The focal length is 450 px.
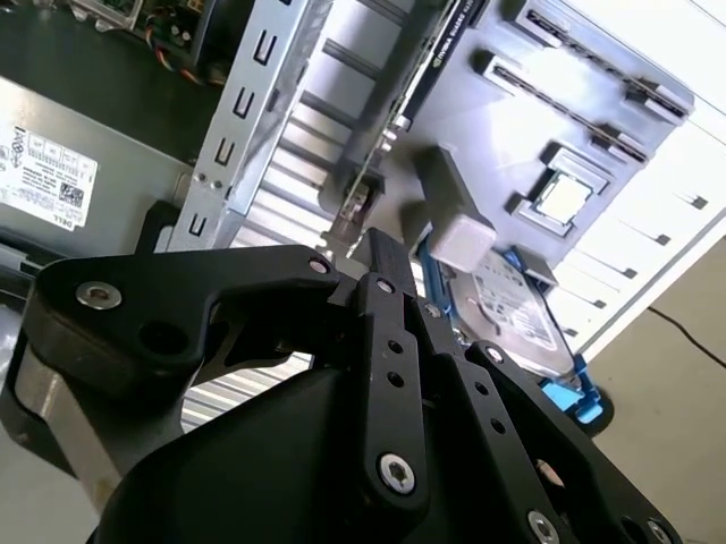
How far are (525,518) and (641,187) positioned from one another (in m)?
0.38

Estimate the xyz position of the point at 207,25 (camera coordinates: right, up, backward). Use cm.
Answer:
(-6.0, 9.5, -17.2)

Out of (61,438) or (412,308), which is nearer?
(61,438)

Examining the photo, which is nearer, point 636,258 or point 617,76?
point 617,76

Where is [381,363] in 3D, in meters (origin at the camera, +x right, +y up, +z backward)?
(0.004, -0.017, -0.084)

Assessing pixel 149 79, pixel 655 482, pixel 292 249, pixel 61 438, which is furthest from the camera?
pixel 655 482

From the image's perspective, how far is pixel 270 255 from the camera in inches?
4.18

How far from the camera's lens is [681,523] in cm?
210.7

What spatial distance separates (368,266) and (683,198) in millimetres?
360

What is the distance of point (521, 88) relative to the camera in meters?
0.32

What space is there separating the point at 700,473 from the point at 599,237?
2.14 m

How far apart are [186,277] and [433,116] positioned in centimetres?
28.6

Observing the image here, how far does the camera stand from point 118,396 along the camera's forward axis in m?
0.07

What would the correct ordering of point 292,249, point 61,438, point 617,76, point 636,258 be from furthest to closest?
point 636,258 → point 617,76 → point 292,249 → point 61,438

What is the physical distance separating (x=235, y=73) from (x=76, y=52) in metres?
0.13

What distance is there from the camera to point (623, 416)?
169.4 cm

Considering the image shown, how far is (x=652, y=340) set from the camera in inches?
58.95

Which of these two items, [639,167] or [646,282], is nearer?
[639,167]

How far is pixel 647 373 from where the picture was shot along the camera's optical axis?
62.06 inches

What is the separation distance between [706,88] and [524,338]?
0.771 feet

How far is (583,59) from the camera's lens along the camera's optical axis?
0.31 m

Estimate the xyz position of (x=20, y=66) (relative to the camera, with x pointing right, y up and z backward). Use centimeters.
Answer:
(-15.2, 9.1, -19.8)

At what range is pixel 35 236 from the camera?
0.731 feet
